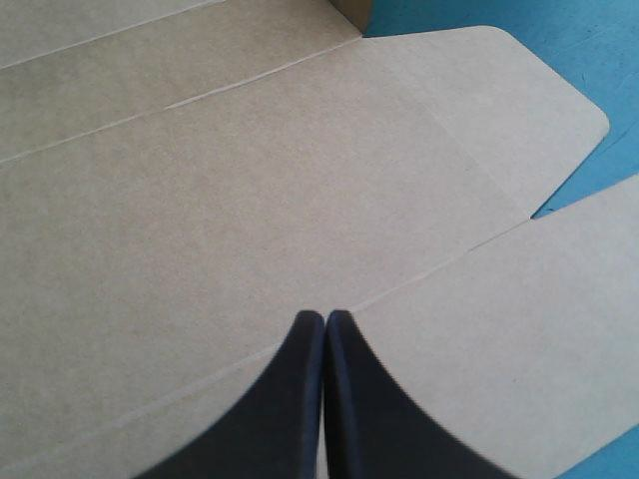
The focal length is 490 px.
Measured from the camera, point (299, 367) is 9.0 cm away.
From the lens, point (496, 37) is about 36.3 cm away.
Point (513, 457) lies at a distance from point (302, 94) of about 23.8 cm.
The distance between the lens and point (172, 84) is 33.4 cm.
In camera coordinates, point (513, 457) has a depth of 20.7 cm.
